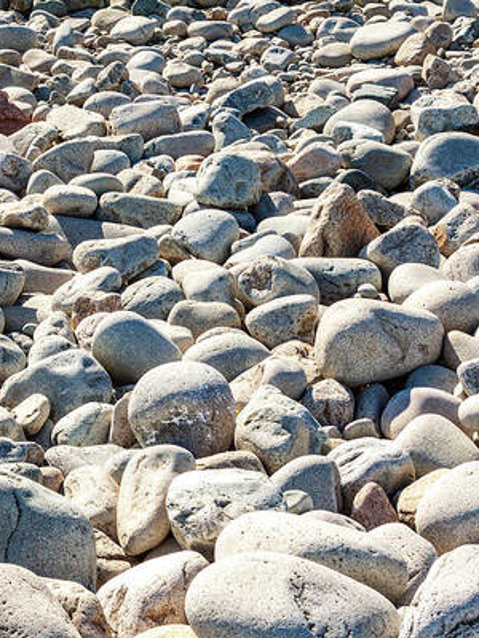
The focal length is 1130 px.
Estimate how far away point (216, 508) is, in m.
3.594
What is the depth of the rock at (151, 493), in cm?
380.6
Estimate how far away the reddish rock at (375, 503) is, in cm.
382.8
